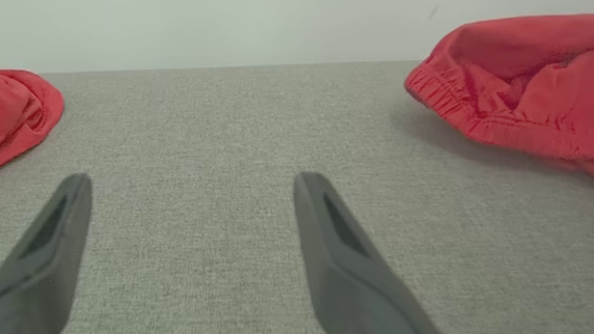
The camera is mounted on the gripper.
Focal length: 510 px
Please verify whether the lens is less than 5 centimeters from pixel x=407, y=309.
No

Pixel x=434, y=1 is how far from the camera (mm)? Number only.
646

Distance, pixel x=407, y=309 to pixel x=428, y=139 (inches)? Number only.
10.7

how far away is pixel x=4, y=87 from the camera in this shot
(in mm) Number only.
294

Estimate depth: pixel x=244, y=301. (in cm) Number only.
22.3

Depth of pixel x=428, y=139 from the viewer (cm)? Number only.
34.1

